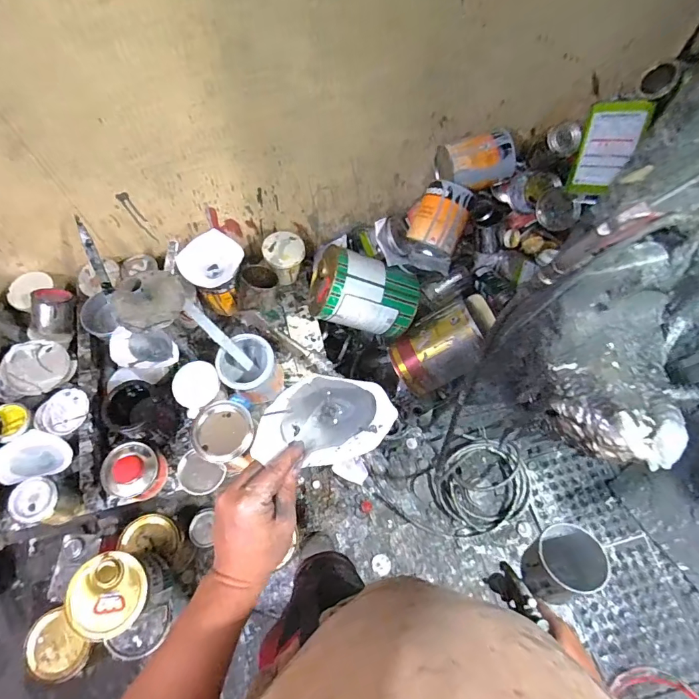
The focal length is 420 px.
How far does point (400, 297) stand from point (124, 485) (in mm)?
679

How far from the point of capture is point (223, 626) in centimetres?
36.1

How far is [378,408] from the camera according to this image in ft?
1.39

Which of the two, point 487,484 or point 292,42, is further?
point 487,484

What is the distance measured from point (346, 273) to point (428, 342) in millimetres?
244

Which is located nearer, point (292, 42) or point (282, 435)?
point (282, 435)

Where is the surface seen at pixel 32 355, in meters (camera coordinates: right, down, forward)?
(-0.643, 0.013, 0.835)

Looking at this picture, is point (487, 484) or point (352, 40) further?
point (487, 484)

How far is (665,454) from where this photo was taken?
0.56m

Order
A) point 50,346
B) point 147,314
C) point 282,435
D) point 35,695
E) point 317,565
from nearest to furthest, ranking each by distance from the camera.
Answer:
1. point 282,435
2. point 147,314
3. point 317,565
4. point 50,346
5. point 35,695

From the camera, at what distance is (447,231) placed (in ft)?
2.86

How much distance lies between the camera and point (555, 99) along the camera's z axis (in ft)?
2.92

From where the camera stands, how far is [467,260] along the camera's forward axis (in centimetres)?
97.0

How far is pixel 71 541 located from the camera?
1.09 m

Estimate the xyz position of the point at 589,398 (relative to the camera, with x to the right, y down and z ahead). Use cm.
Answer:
(31.4, 6.5, 55.1)

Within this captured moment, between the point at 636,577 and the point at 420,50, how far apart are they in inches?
62.00

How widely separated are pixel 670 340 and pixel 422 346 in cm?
44.3

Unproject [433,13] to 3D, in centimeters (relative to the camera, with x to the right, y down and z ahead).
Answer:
(13.3, -53.1, 67.0)

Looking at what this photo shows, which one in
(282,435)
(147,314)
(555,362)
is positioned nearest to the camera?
(282,435)

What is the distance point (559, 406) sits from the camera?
1.879ft

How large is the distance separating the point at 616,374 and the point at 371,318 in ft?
1.64

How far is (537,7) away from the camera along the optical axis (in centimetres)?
71.0

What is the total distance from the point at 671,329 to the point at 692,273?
0.11 m
